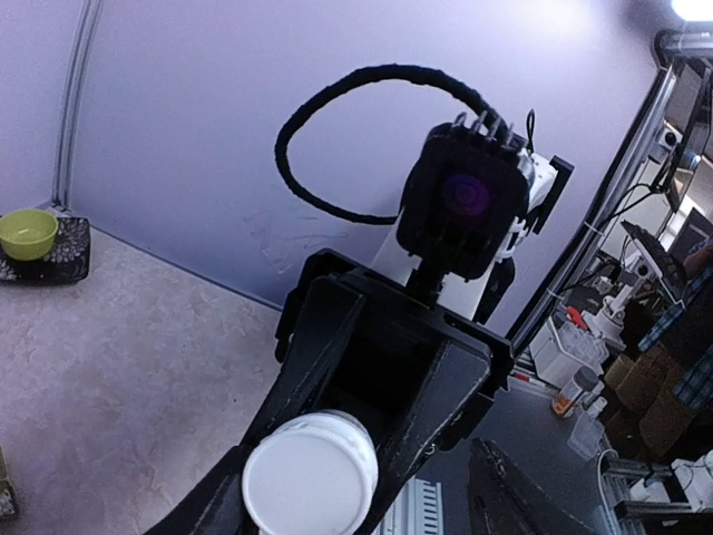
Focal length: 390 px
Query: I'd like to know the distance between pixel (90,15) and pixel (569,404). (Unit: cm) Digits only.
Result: 121.1
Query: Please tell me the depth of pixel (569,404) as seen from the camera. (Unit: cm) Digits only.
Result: 68.3
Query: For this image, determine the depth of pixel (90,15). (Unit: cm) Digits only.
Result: 51.5
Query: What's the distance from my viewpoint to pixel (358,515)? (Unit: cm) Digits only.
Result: 7.5
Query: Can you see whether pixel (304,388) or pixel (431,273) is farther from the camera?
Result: pixel (431,273)
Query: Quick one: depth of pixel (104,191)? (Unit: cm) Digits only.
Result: 70.0
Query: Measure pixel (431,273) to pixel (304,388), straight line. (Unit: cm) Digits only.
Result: 6.9
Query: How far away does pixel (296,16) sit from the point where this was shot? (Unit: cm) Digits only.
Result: 53.5
